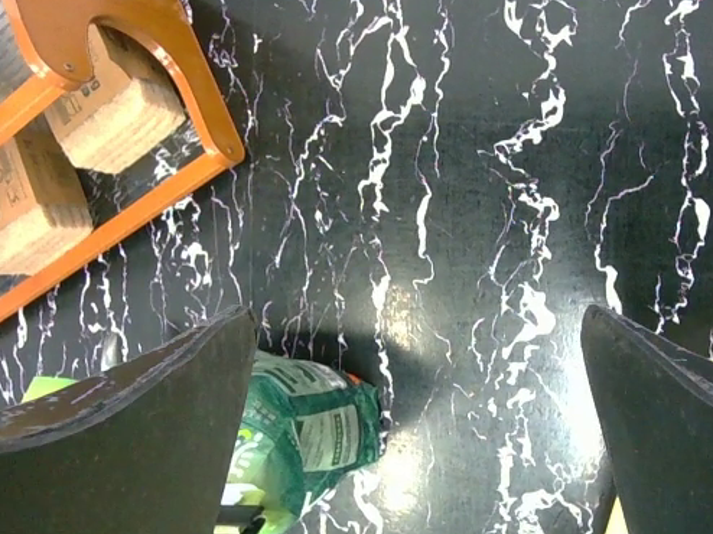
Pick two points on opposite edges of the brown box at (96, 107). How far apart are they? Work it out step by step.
Real span: about 10.7 cm
Endpoints: (58, 139), (154, 61)
Span in the image = sqrt((154 - 58)^2 + (139 - 61)^2) = 124 px
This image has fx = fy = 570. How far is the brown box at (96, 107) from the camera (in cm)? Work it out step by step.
Distance = focal length * real span / span in the image = 570 * 10.7 / 124 = 49.2 cm
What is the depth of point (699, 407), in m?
0.087
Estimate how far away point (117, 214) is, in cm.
55.2
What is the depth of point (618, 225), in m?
0.394
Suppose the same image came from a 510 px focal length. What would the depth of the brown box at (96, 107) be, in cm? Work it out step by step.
Distance = focal length * real span / span in the image = 510 * 10.7 / 124 = 44.0 cm
